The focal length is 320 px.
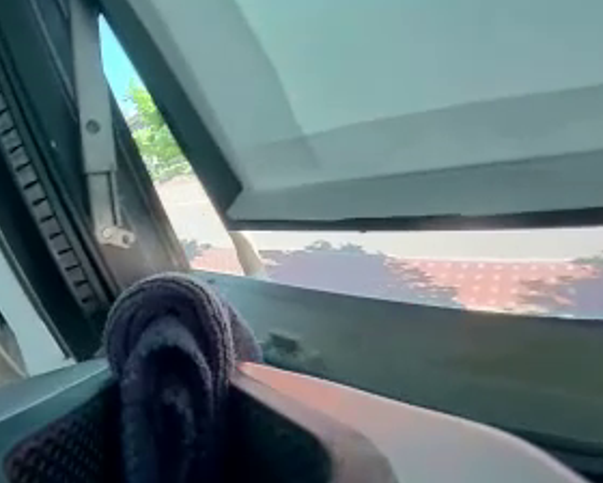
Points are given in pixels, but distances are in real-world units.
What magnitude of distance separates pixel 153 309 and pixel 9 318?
351.6 cm

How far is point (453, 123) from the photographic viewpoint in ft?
0.701

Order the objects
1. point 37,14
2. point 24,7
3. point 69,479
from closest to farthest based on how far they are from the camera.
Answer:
point 69,479 < point 24,7 < point 37,14

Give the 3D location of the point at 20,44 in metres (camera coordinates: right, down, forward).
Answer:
(-0.203, -0.154, 0.157)

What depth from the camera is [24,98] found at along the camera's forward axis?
16.4cm

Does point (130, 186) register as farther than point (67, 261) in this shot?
Yes

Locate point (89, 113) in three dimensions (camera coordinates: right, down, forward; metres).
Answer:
(-0.170, -0.108, 0.216)

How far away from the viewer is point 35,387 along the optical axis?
0.201ft

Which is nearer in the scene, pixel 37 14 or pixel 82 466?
pixel 82 466

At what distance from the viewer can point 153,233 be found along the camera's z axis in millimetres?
306

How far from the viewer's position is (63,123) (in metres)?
0.203

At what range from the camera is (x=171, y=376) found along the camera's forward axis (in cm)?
7.1

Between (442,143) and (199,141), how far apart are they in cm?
20.5

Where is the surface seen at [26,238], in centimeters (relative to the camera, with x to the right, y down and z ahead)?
(-21.3, 0.2, 19.6)

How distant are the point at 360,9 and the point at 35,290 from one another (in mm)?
325

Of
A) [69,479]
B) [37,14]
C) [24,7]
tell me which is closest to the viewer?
[69,479]

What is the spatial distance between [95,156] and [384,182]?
233 mm

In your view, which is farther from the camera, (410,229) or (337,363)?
(410,229)

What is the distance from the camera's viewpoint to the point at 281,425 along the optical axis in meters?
0.075

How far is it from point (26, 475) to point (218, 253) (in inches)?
11.84

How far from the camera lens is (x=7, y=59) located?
0.148 m

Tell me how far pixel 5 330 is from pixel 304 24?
10.824 ft

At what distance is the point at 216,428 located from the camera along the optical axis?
8.2 centimetres
